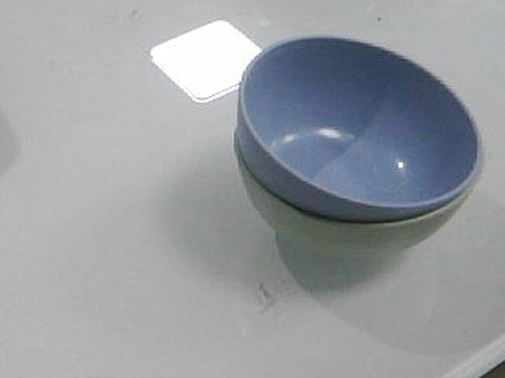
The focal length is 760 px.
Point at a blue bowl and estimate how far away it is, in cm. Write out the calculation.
Position in the image: (347, 129)
Opposite edges: (237, 120), (479, 141)
Size in pixels = √((479 − 237)² + (141 − 120)²) = 243 px
True size ≈ 13.5 cm
Distance = focal length × true size ÷ size in pixels = 760 × 13.5 ÷ 243 = 42.2 cm
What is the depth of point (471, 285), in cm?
42.6
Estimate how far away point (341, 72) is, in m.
0.459
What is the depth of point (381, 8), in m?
0.606
